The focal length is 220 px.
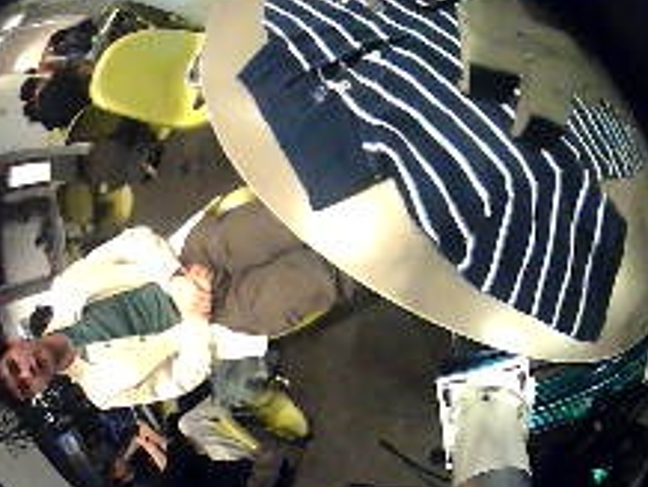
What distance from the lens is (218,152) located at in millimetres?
1339

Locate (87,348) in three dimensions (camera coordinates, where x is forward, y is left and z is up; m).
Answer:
(0.357, 0.667, -0.254)

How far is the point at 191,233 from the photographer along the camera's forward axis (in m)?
0.588

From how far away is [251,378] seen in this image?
0.966m

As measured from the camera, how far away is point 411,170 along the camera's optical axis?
0.611 feet

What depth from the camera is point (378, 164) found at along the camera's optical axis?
0.194 metres

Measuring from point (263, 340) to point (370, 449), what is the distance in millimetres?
1109

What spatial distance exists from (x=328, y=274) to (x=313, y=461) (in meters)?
1.607

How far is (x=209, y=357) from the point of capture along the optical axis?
0.574 m

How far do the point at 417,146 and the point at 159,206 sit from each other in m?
2.104

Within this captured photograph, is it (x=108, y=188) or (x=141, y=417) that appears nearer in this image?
(x=141, y=417)

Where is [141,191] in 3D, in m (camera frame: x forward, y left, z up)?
(1.783, 1.744, 0.631)

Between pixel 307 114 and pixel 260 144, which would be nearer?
pixel 307 114

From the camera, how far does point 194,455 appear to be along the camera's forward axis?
62.2 centimetres

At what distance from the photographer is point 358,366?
102.6cm

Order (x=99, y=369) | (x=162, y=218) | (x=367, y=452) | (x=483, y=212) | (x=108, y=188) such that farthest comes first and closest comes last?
1. (x=108, y=188)
2. (x=162, y=218)
3. (x=367, y=452)
4. (x=99, y=369)
5. (x=483, y=212)

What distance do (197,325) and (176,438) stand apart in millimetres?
845

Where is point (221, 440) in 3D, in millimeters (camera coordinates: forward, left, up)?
(739, 494, -972)

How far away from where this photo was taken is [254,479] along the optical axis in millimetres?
603

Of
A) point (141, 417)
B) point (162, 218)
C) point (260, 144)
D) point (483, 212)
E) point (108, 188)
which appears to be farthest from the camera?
point (108, 188)

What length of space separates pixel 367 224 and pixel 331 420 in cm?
137.3
